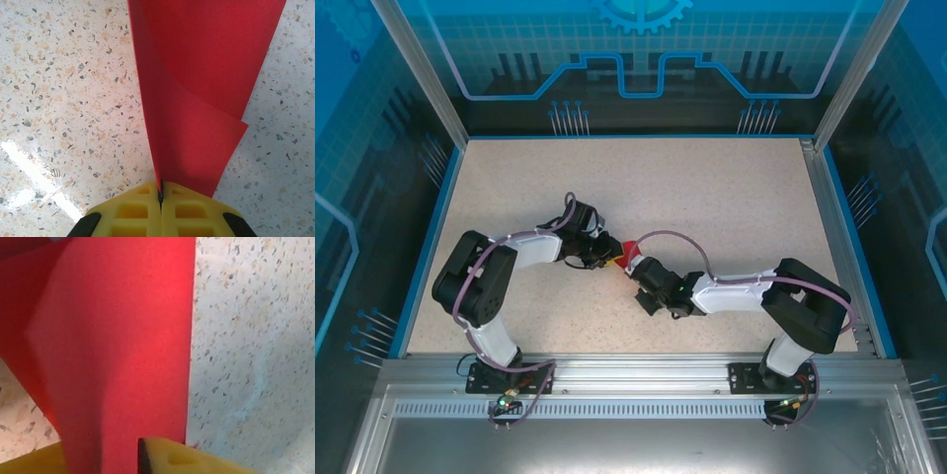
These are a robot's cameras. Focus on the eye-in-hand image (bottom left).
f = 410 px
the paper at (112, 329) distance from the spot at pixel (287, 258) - 0.112 m
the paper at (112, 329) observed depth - 0.112 m
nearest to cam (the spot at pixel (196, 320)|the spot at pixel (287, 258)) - the spot at pixel (196, 320)
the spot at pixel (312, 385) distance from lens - 0.309 m
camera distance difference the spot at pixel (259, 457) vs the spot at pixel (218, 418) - 0.077 m
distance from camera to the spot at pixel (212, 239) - 0.138 m
